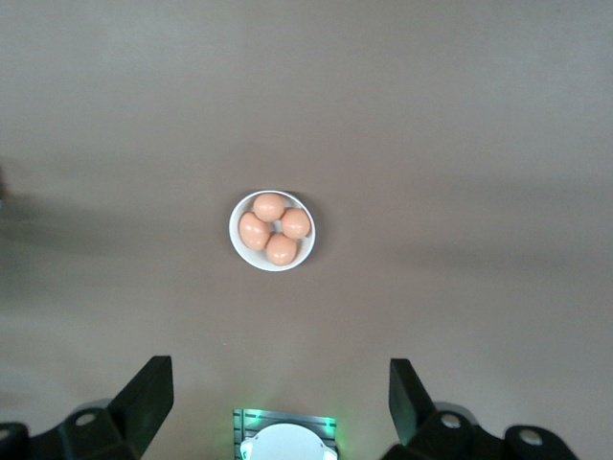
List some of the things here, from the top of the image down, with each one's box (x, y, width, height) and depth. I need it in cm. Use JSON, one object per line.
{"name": "white bowl", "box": [229, 190, 86, 81], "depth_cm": 53.9}
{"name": "brown egg", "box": [254, 194, 31, 28], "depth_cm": 49.5}
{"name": "brown egg", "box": [281, 208, 29, 32], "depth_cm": 50.2}
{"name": "brown egg", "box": [238, 212, 32, 39], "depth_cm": 51.8}
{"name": "brown egg", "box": [266, 234, 31, 31], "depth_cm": 51.6}

